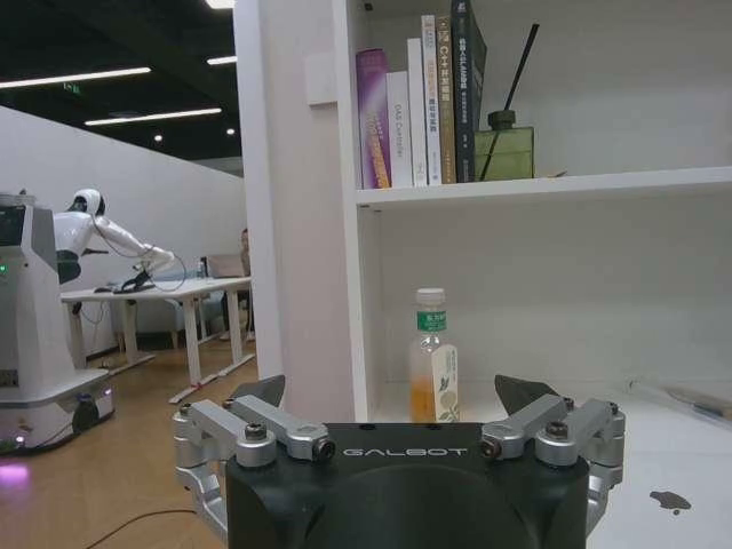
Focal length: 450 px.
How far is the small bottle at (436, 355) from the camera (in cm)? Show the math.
True size ≈ 6.6 cm
Edges: (409, 356), (456, 355)
Size in the image = √((456 − 409)² + (356 − 355)²) = 47 px
Depth = focal length × true size ÷ size in the image = 450 × 6.6 ÷ 47 = 63.2 cm
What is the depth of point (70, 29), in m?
5.36
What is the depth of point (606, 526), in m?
0.41
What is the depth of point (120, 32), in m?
4.90
